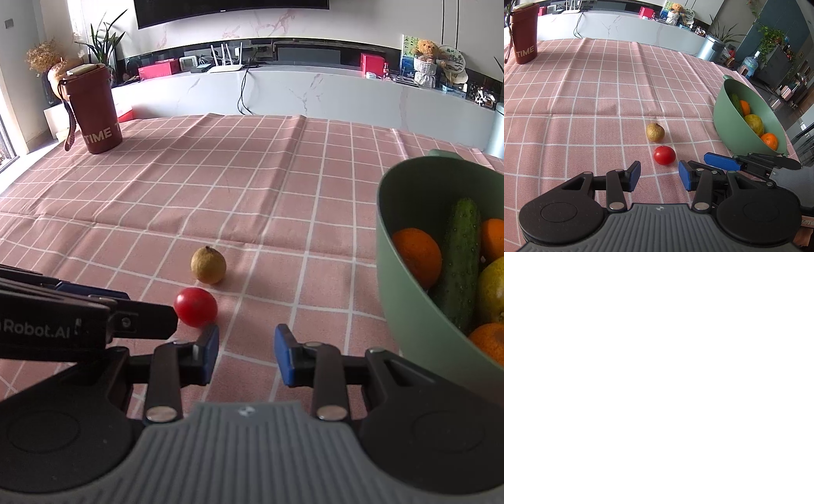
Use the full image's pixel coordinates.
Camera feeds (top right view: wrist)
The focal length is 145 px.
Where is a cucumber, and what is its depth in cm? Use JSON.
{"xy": [735, 102], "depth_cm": 28.1}
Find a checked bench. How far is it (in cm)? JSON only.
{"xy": [581, 96], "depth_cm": 21.5}
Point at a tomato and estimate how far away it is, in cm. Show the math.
Location: (664, 155)
Edges: (653, 155), (676, 155)
Apparent span = 676 − 653 = 23 px
Real span ≈ 3.1 cm
Distance = focal length × real span / apparent span = 145 × 3.1 / 23 = 19.5 cm
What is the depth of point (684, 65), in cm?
42.5
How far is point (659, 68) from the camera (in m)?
0.356
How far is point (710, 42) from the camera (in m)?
1.298
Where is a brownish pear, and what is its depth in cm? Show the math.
Location: (655, 132)
Edges: (655, 122), (655, 142)
Apparent span = 142 − 122 = 20 px
Real span ≈ 2.8 cm
Distance = focal length × real span / apparent span = 145 × 2.8 / 20 = 20.3 cm
